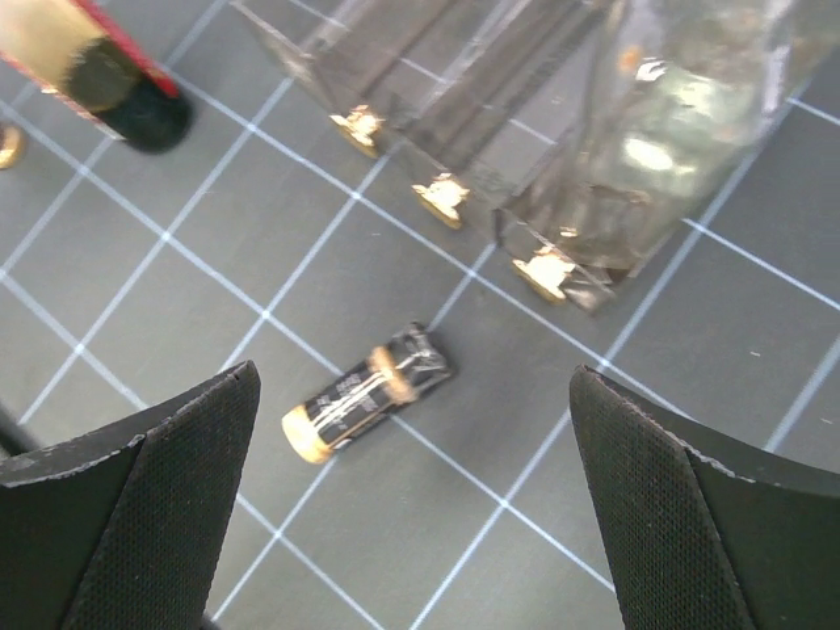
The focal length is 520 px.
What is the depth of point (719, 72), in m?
0.139
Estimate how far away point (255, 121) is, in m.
0.404
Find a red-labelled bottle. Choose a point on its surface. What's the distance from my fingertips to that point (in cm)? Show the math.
Where the fingertips would meet: at (412, 376), depth ≈ 14.9 cm
Red-labelled bottle: at (74, 51), depth ≈ 31.2 cm
Forward = object depth − fingertip depth = 31.2 − 14.9 = 16.3 cm
Right of the fingertips ≈ -21.1 cm
Down from the fingertips ≈ -17.9 cm
Total distance = √(forward² + right² + down²) = √(16.3² + (-21.1)² + (-17.9)²) = 32.1 cm
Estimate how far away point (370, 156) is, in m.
0.381
